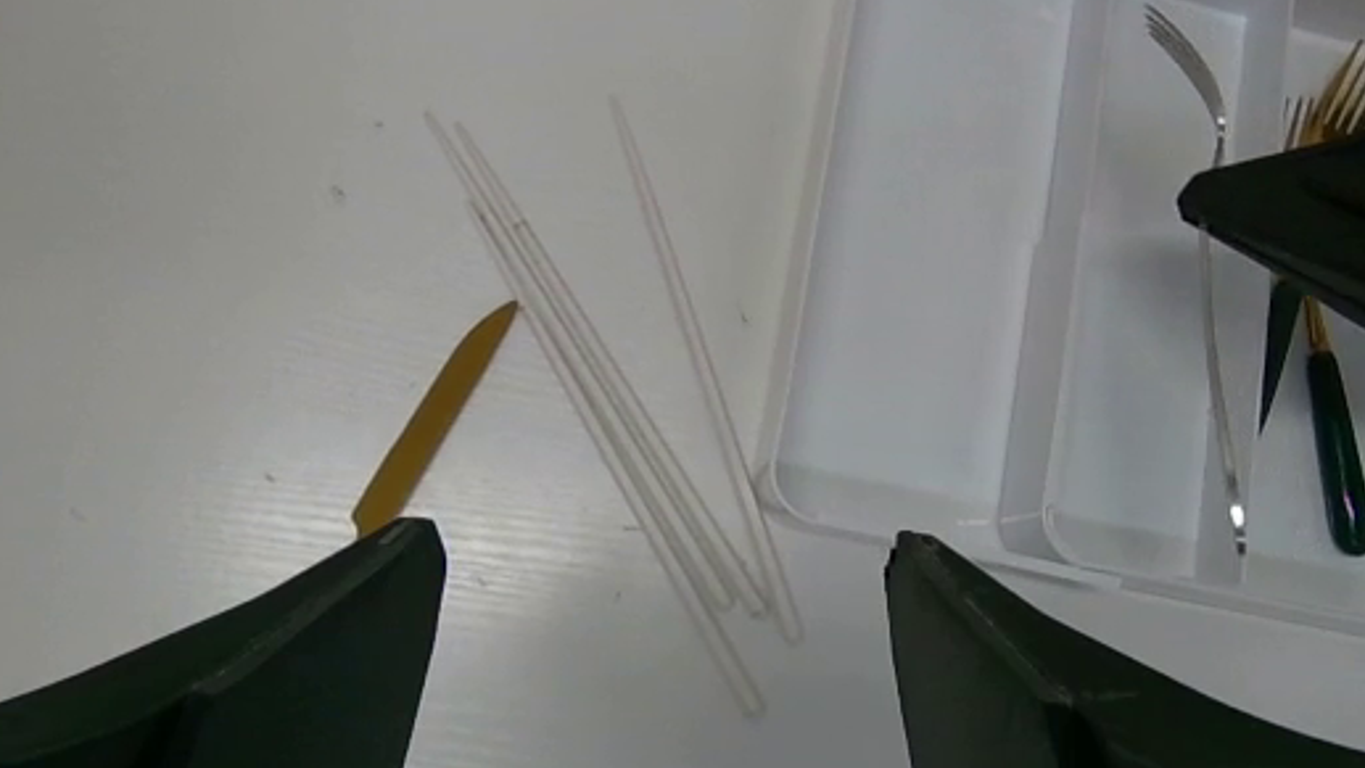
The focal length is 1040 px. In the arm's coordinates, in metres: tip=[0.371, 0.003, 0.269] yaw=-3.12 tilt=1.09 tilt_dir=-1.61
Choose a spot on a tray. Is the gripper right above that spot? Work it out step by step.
Tray: pixel (925, 238)
Spot straight below the gripper: (616, 606)
Offset right in the image: about 0.124 m
Offset up in the image: about 0.151 m
Image right, in the arm's axes = (cos(yaw), sin(yaw)) = (cos(-3.12), sin(-3.12)) = (-1.000, -0.022)
Image up, in the arm's axes = (-sin(yaw), cos(yaw)) = (0.022, -1.000)
Move = offset right * image right + offset up * image up = 0.124 * (-1.000, -0.022) + 0.151 * (0.022, -1.000) = (-0.121, -0.154) m
Target = tip + move = (0.371, 0.003) + (-0.121, -0.154) = (0.250, -0.151) m
Distance to move = sqrt((-0.121)^2 + (-0.154)^2) = 0.196 m
Lined up (within 0.02 m)? 0.196 >= 0.02, so no
